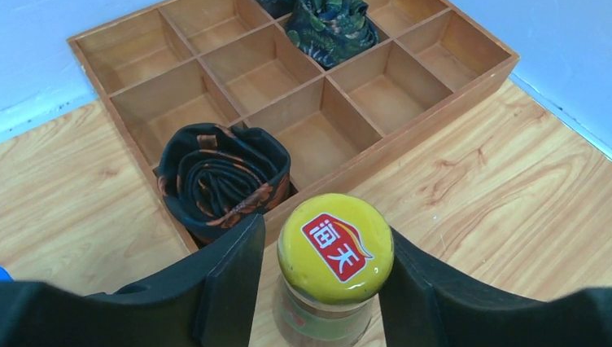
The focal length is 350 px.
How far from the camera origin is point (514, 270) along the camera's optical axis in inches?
10.99

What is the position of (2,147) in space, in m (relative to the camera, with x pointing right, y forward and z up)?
(-0.282, 0.334, 0.024)

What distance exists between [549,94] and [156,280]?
498 mm

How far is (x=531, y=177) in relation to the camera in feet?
1.055

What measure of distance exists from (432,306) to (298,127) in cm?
28.7

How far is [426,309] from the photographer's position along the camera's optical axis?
6.9cm

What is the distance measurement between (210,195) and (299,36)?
0.165m

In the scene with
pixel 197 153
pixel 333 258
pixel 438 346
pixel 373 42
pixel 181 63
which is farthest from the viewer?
pixel 373 42

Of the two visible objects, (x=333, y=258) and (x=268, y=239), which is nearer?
(x=333, y=258)

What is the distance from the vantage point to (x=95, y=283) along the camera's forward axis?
275 millimetres

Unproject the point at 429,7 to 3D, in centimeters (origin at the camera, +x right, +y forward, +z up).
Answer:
(13.6, 38.6, 18.3)

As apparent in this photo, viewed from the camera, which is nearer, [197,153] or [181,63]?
[197,153]

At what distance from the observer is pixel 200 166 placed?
27.5 cm

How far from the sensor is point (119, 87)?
1.179 ft

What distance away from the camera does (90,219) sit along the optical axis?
30.0 cm

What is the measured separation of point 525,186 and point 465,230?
0.080 meters

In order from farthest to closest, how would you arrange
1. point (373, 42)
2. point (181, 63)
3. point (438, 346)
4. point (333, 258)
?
1. point (373, 42)
2. point (181, 63)
3. point (333, 258)
4. point (438, 346)

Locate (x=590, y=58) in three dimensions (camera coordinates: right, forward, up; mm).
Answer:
(307, 367, 124)

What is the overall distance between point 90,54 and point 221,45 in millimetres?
131

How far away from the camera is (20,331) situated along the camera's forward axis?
3.3 cm

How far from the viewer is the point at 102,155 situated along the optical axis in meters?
0.330

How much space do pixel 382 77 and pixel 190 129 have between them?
0.213 meters

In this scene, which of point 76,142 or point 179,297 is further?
point 76,142
